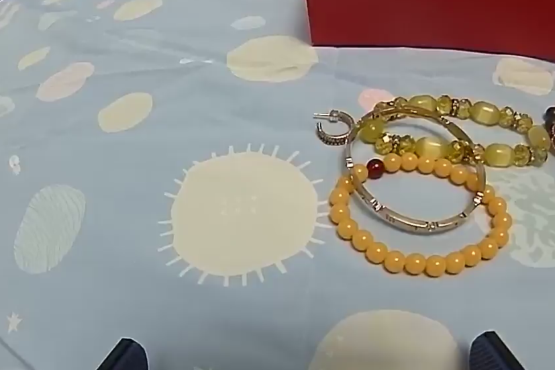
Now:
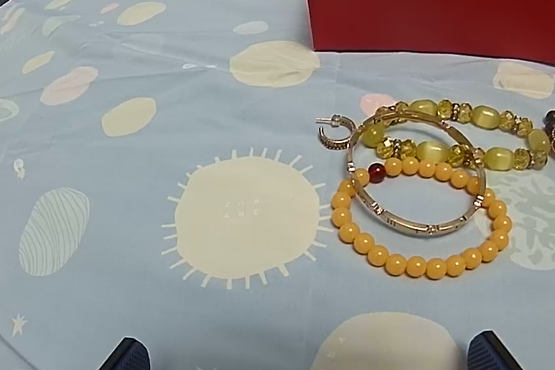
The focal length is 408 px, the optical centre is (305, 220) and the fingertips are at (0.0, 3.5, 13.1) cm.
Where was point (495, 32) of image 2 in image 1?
[495, 28]
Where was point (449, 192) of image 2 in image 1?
[448, 189]
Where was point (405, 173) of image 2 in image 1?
[404, 169]
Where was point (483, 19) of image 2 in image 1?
[478, 11]
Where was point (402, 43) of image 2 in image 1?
[401, 38]
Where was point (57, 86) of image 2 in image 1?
[54, 82]
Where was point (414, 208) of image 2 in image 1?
[413, 204]
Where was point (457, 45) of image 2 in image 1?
[457, 40]
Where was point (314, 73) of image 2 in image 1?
[312, 68]
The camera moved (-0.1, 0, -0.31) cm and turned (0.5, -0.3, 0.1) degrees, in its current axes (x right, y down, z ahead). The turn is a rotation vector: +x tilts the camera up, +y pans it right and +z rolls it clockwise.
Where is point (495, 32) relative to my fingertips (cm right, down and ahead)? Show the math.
In image 1: (495, 28)
Lens distortion: too large to triangulate
Depth: about 19.6 cm
Right of the camera: about 10.8 cm
Down from the camera: about -10.7 cm
From the fingertips = (right, down, depth) - fingertips = (10.8, -10.7, 19.6) - (0.0, 3.5, 13.1) = (10.8, -14.2, 6.5) cm
Between the fingers? no
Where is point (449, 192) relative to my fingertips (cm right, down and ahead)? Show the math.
In image 1: (448, 189)
Lens distortion: small
Corrected for the turn = (448, 189) rotated by (-0.5, 0.3, -0.1) degrees = (450, 192)
Disparity in x = 450 - 449 = 1 px, too small to triangulate
Depth: about 16.0 cm
Right of the camera: about 5.9 cm
Down from the camera: about -1.1 cm
From the fingertips = (right, down, depth) - fingertips = (5.9, -1.1, 16.0) - (0.0, 3.5, 13.1) = (5.9, -4.6, 2.9) cm
Between the fingers? no
